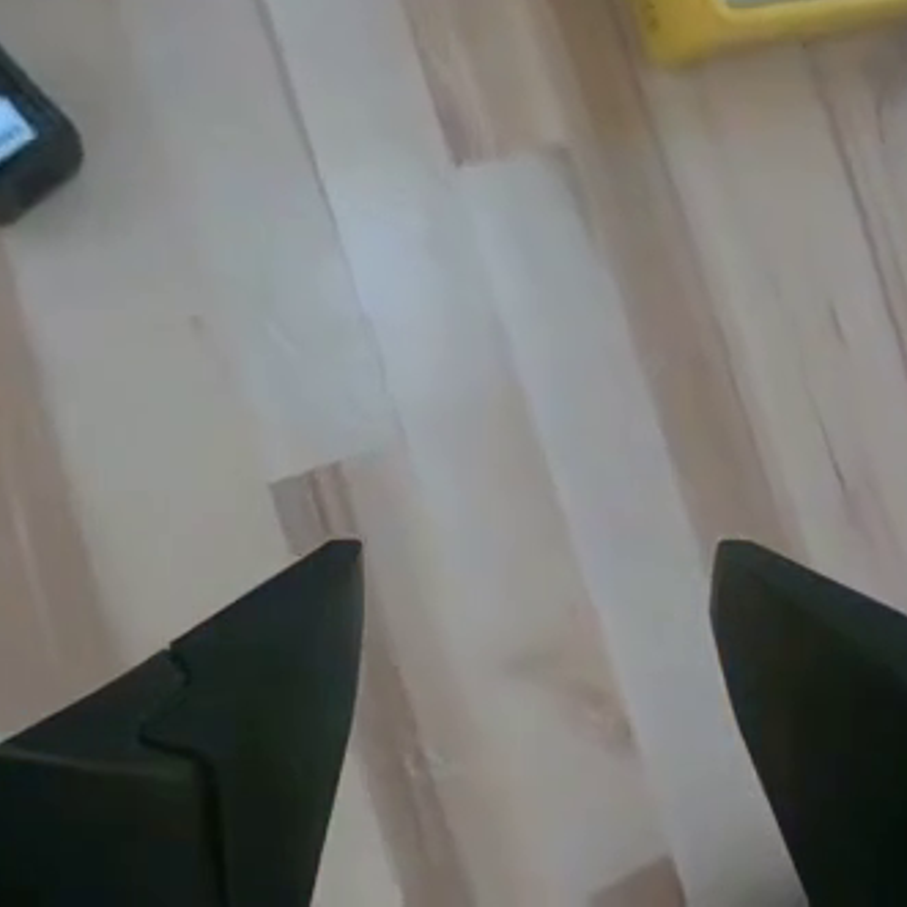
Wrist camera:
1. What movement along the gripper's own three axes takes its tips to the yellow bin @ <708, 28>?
2.6in to the right, then 2.9in up, then 7.9in forward
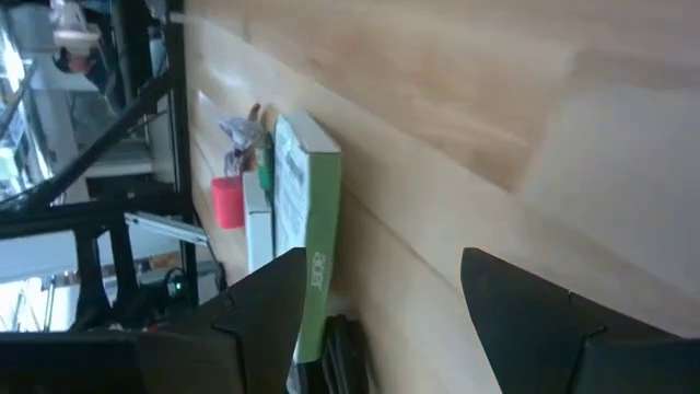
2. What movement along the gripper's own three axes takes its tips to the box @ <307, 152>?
1.1in to the left, then 0.9in up, then 1.9in forward
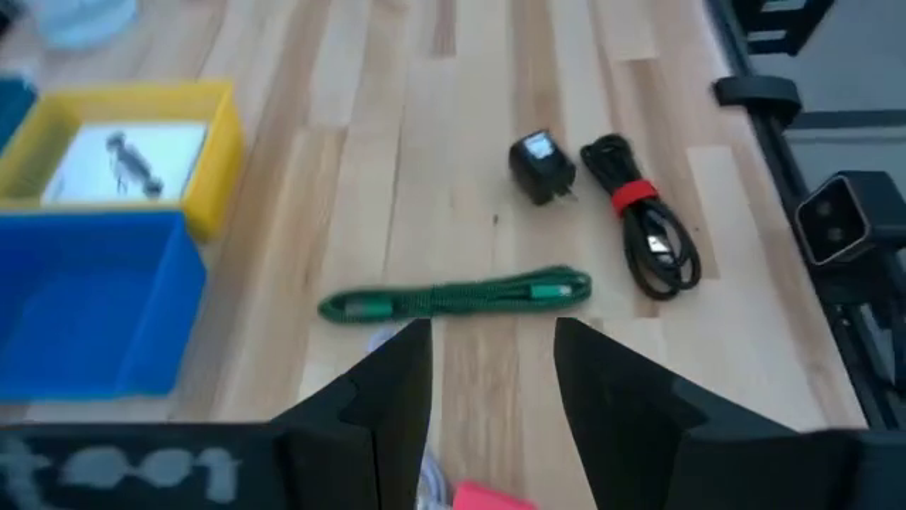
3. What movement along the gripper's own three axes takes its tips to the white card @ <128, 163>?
9.9in to the left, then 0.3in up, then 9.4in forward
